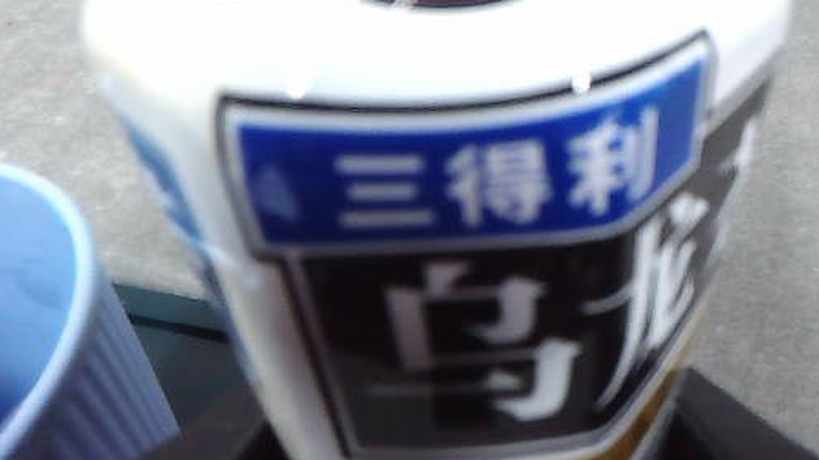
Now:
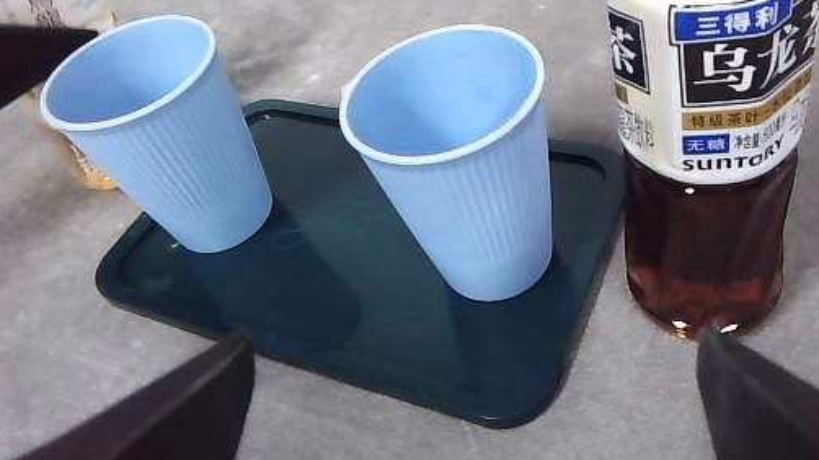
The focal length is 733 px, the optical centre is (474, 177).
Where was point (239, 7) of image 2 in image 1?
out of view
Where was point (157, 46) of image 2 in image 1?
out of view
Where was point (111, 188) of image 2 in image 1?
out of view
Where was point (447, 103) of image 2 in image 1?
out of view
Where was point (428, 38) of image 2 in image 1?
out of view
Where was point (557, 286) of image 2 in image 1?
out of view
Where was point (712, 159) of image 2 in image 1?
out of view
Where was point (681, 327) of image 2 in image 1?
out of view
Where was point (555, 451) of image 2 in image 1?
out of view
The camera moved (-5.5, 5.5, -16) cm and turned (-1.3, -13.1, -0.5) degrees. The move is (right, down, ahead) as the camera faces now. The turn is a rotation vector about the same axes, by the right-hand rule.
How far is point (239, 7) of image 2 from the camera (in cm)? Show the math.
Same point in image 1: out of view, so can't triangulate
Depth by eye ≈ 58.6 cm
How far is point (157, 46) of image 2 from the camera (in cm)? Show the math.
Same point in image 1: out of view, so can't triangulate
Depth by eye ≈ 36.6 cm
